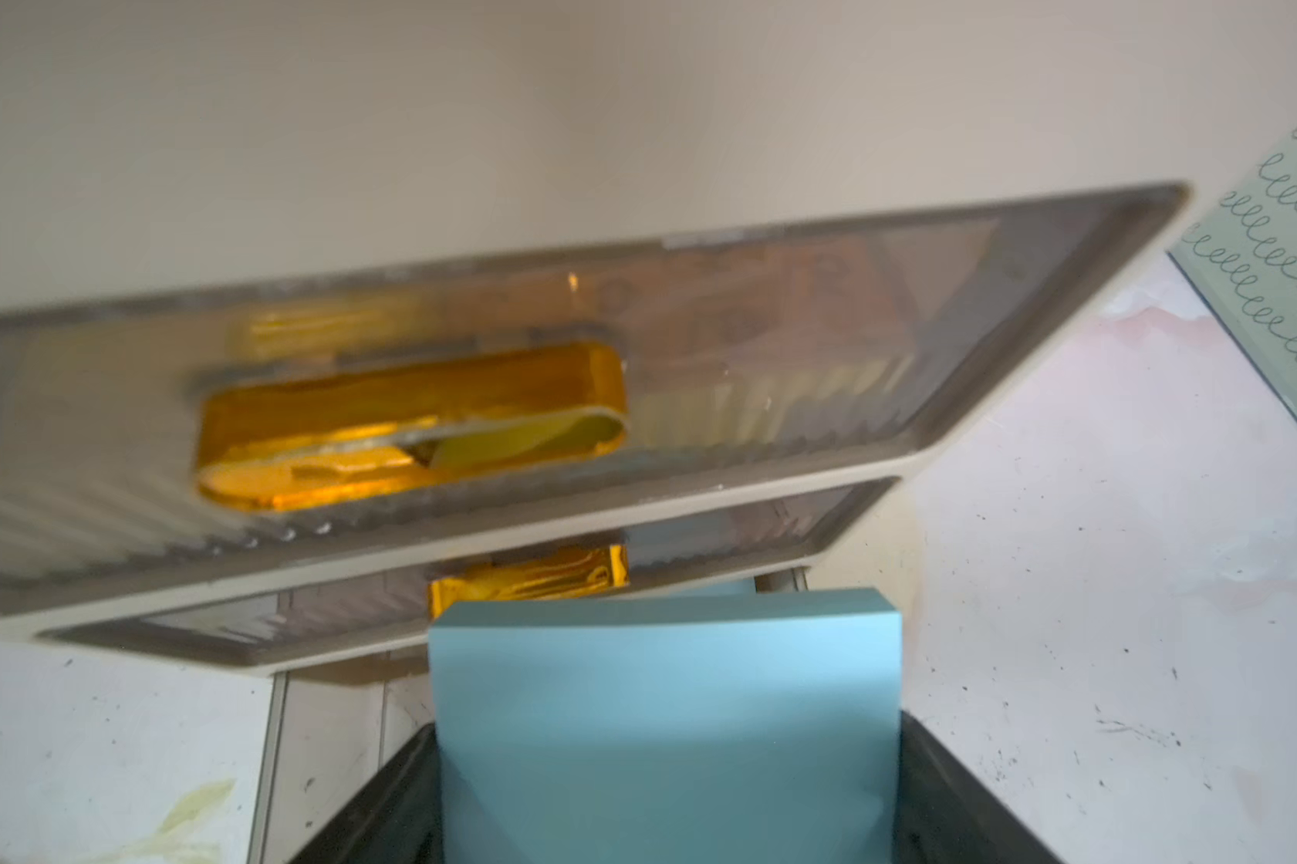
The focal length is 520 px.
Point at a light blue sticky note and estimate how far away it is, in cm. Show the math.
Position in the image: (671, 740)
Edge pixels: (444, 757), (896, 757)
Size in pixels = 896 - 444 = 452 px
True size ≈ 7.3 cm
Depth = focal length · true size / size in pixels = 520 · 7.3 / 452 = 8.4 cm
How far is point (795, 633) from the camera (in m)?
0.081
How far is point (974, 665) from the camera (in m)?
0.257
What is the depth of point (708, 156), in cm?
4.7
